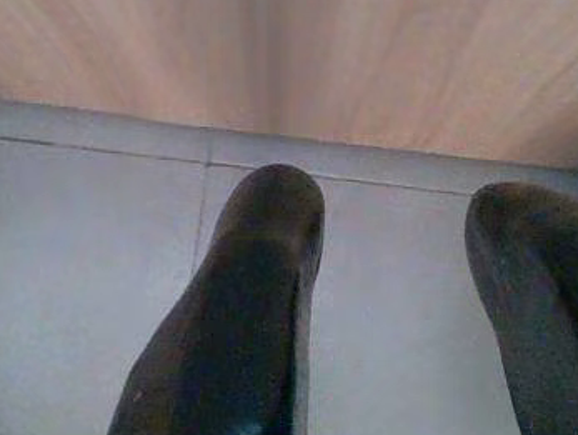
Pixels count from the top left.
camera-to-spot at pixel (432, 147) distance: 62.2 cm
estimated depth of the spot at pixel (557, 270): 7.1 cm
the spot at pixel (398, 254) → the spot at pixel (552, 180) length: 17.2 cm
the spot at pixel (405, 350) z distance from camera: 66.1 cm
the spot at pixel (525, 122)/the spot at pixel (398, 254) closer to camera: the spot at pixel (525, 122)
